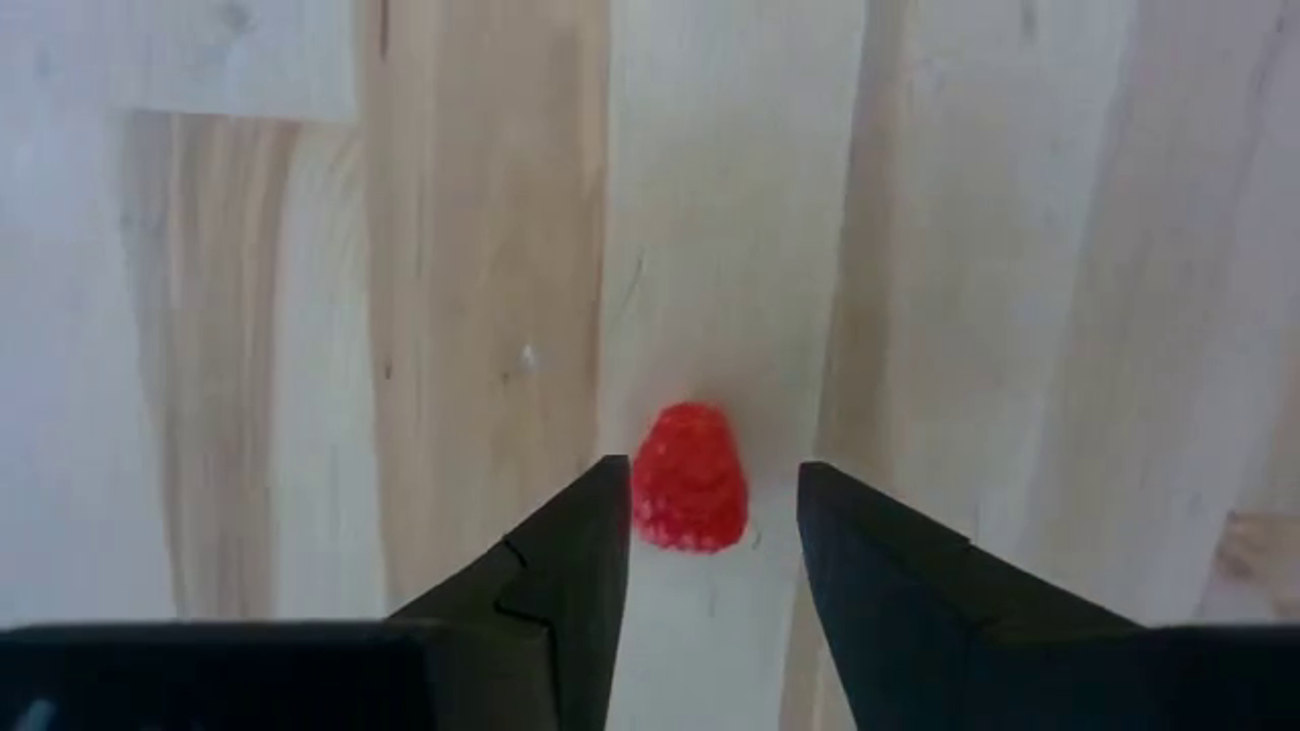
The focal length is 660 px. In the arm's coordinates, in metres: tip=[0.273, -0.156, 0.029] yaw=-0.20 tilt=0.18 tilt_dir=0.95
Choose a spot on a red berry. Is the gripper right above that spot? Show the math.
Red berry: at (687, 476)
Where the gripper would land: (709, 471)
Offset right in the image ~ -0.004 m
Offset up in the image ~ -0.001 m
Image right, in the arm's axes = (cos(yaw), sin(yaw)) = (cos(-0.20), sin(-0.20)) = (0.980, -0.199)
Image up, in the arm's axes = (-sin(yaw), cos(yaw)) = (0.199, 0.980)
Move = offset right * image right + offset up * image up = -0.004 * (0.980, -0.199) + (-0.001) * (0.199, 0.980) = (-0.004, 0.000) m
New position = tip + move = (0.273, -0.156) + (-0.004, 0.000) = (0.269, -0.156) m
Distance to move = sqrt((-0.004)**2 + 0.000**2) = 0.004 m
Lined up (within 0.02 m)? 0.004 < 0.02, so yes
